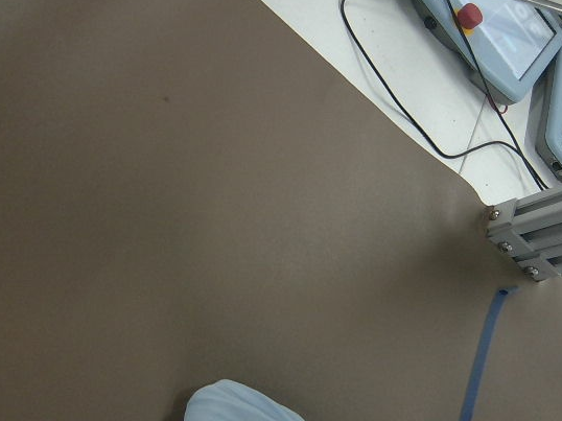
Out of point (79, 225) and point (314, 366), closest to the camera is point (79, 225).
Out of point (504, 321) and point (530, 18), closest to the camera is point (504, 321).
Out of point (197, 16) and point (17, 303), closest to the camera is point (17, 303).
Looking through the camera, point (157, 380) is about 9 inches away.
